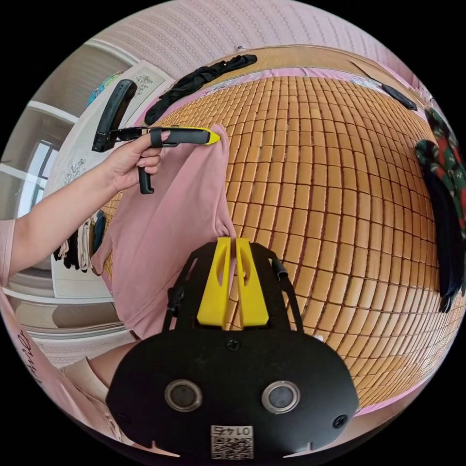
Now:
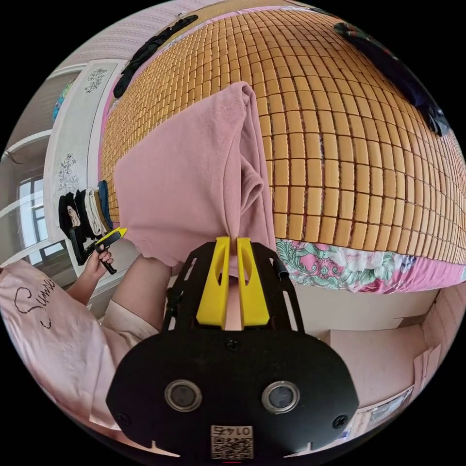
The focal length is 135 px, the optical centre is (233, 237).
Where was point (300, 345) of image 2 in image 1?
on the gripper
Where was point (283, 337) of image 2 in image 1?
on the gripper
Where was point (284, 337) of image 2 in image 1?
on the gripper
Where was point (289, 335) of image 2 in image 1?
on the gripper
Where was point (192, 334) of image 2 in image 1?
on the gripper
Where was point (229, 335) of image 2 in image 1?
on the gripper
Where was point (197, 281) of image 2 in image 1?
on the gripper
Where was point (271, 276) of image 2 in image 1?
on the gripper
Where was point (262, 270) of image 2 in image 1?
on the gripper
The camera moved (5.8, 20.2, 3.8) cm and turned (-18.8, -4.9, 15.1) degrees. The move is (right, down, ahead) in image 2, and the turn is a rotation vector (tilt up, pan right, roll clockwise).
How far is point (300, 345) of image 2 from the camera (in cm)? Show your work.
In image 1: it moves with the camera, so can't triangulate
Depth by eye ≈ 4.1 cm
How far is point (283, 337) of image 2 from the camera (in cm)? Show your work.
In image 1: it moves with the camera, so can't triangulate
Depth by eye ≈ 4.5 cm
